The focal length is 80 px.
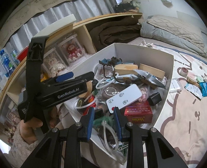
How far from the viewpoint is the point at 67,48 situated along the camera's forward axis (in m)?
0.525

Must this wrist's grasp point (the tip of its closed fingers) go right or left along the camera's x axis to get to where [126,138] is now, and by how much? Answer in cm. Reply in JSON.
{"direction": "right", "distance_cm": 2.0}

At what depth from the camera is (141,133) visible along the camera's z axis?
0.217ft

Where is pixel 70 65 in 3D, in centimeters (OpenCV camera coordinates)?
(-26.3, -18.3, 56.1)

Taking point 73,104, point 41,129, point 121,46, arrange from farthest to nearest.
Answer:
point 121,46 → point 73,104 → point 41,129

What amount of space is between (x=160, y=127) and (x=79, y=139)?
20.4 centimetres

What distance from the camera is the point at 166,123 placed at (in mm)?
154

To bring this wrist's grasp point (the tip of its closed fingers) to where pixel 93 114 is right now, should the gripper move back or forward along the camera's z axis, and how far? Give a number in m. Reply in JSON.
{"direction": "back", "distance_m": 0.019}

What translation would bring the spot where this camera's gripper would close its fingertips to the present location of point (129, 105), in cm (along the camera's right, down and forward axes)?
(5.5, 0.1, 4.2)

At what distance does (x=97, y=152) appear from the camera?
0.534 ft

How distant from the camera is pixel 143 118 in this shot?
12.6 centimetres

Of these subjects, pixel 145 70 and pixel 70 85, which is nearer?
pixel 70 85

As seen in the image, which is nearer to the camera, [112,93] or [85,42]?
[112,93]

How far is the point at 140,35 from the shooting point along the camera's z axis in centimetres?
64.8

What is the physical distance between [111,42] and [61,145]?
0.579m

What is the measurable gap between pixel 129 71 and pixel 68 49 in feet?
1.745

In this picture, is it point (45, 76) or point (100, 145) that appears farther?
point (45, 76)

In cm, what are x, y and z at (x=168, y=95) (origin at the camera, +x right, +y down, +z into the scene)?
(22.7, 2.2, 21.2)

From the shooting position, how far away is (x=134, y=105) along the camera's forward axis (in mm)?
167

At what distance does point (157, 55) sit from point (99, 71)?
0.747 ft

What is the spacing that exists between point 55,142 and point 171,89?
0.339 metres

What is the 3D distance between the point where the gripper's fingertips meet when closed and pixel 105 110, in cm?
7.5

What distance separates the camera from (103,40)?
44.7 cm

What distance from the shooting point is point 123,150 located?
133 mm

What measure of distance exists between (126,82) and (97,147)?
0.635ft

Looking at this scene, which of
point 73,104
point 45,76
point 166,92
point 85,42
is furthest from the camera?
point 85,42

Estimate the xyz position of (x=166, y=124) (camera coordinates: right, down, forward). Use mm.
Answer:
(170, 99, 151)
